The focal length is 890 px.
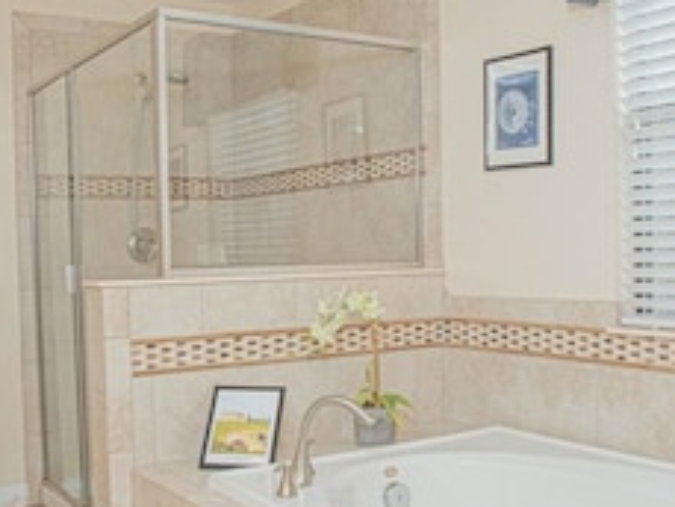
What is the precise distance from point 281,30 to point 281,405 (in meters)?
1.31

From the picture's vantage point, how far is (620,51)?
2632 millimetres

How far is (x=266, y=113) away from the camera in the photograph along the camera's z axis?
3283 millimetres

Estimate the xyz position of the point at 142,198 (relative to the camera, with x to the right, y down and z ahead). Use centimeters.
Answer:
(-66, -18, 299)

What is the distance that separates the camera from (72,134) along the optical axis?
3618 millimetres

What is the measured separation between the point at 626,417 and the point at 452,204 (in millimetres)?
985

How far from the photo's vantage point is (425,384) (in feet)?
10.5

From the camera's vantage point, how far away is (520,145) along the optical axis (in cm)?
292

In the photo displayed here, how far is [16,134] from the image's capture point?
3978 millimetres

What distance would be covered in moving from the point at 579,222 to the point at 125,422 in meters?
1.48

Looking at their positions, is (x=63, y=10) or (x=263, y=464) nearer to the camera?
(x=263, y=464)

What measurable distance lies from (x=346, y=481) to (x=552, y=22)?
1.53m

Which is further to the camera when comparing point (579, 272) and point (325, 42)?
point (325, 42)

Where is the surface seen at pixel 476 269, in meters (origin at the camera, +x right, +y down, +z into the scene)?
(0.47, 0.06, 3.12)

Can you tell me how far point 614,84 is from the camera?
8.65 ft

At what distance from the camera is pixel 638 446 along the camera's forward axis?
2.56 m

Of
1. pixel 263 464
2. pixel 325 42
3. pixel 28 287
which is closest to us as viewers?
pixel 263 464

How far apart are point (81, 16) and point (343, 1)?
1.27 m

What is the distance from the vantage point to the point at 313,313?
2.93 meters

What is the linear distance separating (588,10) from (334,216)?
1126 mm

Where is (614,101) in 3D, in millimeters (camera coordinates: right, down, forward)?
(792, -434, 2638)

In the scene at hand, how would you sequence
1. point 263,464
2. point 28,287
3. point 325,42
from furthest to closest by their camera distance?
point 28,287, point 325,42, point 263,464

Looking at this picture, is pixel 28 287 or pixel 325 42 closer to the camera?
pixel 325 42
